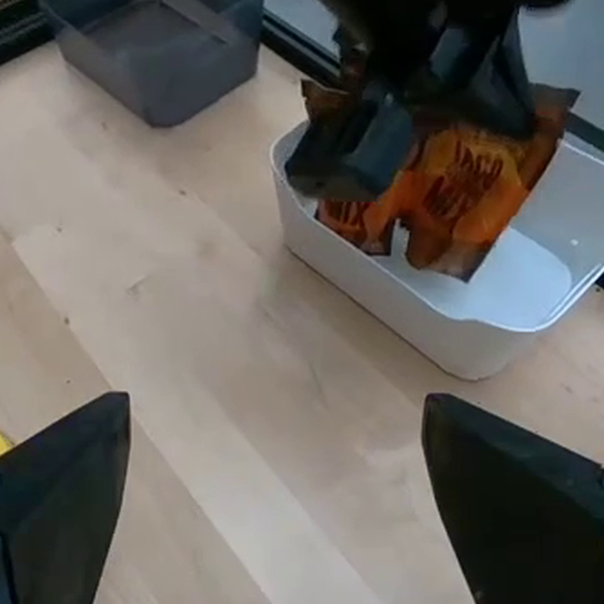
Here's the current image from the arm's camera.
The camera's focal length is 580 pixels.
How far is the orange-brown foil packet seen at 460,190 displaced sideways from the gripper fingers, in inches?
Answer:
5.0 right
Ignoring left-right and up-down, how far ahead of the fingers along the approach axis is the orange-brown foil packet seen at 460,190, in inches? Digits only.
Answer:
9.5
